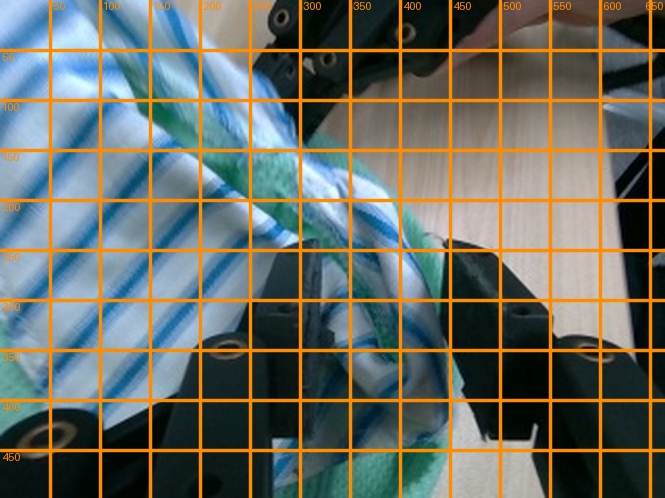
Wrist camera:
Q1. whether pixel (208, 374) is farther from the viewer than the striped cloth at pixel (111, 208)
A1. No

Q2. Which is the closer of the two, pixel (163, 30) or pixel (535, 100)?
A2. Pixel (163, 30)

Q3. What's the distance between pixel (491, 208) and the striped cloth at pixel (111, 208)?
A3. 14.3 centimeters

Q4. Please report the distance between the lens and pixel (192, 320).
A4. 11.4 centimeters

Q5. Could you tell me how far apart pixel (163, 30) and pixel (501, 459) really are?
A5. 17.2 centimeters

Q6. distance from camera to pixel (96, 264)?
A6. 11.3 centimeters

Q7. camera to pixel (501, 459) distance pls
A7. 14.5 centimeters

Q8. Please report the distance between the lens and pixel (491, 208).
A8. 18.7 centimeters

